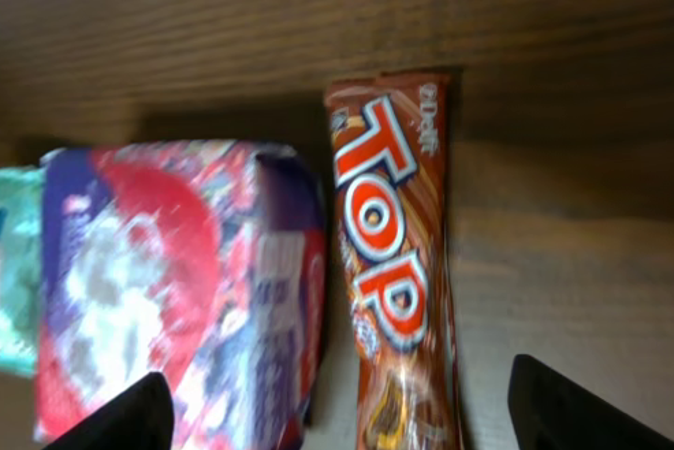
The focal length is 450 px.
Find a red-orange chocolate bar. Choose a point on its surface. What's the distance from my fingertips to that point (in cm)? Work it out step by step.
Where the fingertips would meet: pixel (327, 404), depth ≈ 9.5 cm
Red-orange chocolate bar: pixel (388, 127), depth ≈ 16.2 cm
Ahead = object depth - fingertip depth = 16.2 - 9.5 = 6.7 cm
Right of the fingertips ≈ 2.2 cm
Down from the fingertips ≈ -7.6 cm
Distance = √(ahead² + right² + down²) = √(6.7² + 2.2² + (-7.6)²) = 10.4 cm
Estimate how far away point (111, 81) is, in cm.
24.5
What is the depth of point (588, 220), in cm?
15.4
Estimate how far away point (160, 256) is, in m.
0.154
